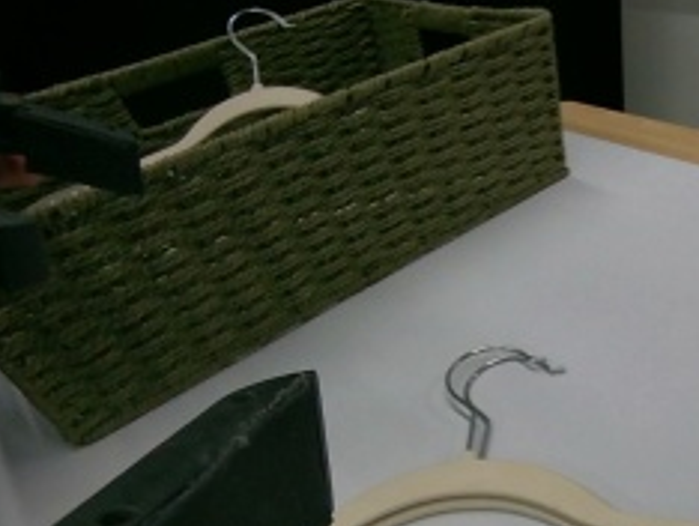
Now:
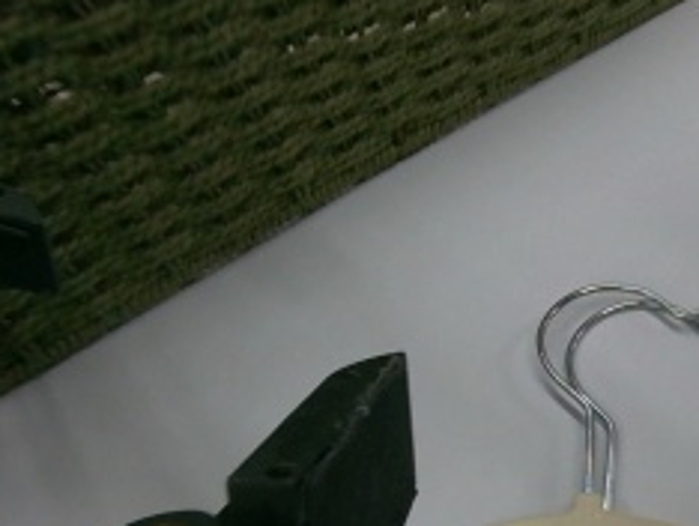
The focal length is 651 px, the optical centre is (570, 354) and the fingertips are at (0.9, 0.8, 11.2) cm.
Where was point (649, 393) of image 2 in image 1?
[513, 403]
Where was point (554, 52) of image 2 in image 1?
[471, 215]
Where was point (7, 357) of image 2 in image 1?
[112, 409]
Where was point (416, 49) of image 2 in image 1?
[378, 217]
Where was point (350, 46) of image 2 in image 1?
[337, 217]
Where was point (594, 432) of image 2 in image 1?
[474, 423]
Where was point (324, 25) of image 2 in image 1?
[320, 206]
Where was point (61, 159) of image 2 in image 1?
[165, 286]
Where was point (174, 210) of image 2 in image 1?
[223, 317]
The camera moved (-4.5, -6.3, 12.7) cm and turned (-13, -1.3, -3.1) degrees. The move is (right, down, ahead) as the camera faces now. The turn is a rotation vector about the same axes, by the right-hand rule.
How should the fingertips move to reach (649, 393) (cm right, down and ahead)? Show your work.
Same point in image 1: (513, 403)
Lens distortion: small
Corrected for the turn = (513, 403) rotated by (13, 1.3, 3.1) degrees = (529, 252)
Disparity in y = 252 − 393 = -141 px
Pixels from centre = 252 − 354 = -102 px
Depth = (focal length × move down − pixels from centre × move ahead) ÷ disparity = (651 × (-6.3) − (-102) × 12.7) ÷ (-141) = (-4101.3 − (-1295.4)) ÷ (-141) = -2805.9 ÷ (-141) = 19.9 cm
Right of the camera = (x − centre x) × depth ÷ focal length = (649 − 570) × 19.9 ÷ 651 = 2.4 cm
Down from the camera = (y − centre y) × depth ÷ focal length = (393 − 354) × 19.9 ÷ 651 = 1.2 cm
Offset = (right, down, depth) − fingertips = (2.4, 1.2, 19.9) − (0.9, 0.8, 11.2) = (1.5, 0.4, 8.7) cm
Between the fingers? no
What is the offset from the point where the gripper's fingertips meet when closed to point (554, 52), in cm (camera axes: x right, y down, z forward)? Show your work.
Same point in image 1: (471, 215)
Lens distortion: small
Corrected for the turn = (471, 215) rotated by (13, 1.3, 3.1) degrees = (491, 45)
Disparity in x = 491 − 554 = -63 px
Pixels from centre = 491 − 570 = -79 px
Depth = (focal length × move right − pixels from centre × move ahead) ÷ disparity = (651 × (-4.5) − (-79) × 12.7) ÷ (-63) = (-2929.5 − (-1003.3)) ÷ (-63) = -1926.2 ÷ (-63) = 30.6 cm
Right of the camera = (x − centre x) × depth ÷ focal length = (554 − 570) × 30.6 ÷ 651 = -0.8 cm
Down from the camera = (y − centre y) × depth ÷ focal length = (52 − 354) × 30.6 ÷ 651 = -14.2 cm
Offset = (right, down, depth) − fingertips = (-0.8, -14.2, 30.6) − (0.9, 0.8, 11.2) = (-1.7, -15.0, 19.4) cm
Between the fingers? no
